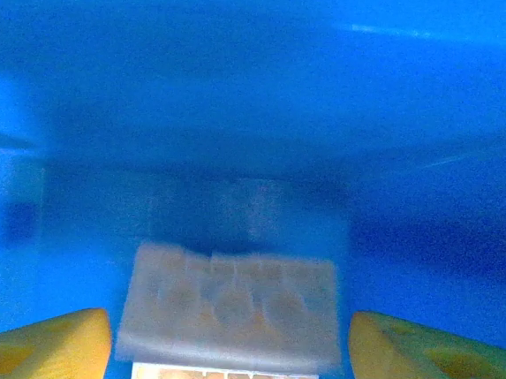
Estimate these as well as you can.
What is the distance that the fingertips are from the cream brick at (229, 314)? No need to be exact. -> Looks like 3 cm.
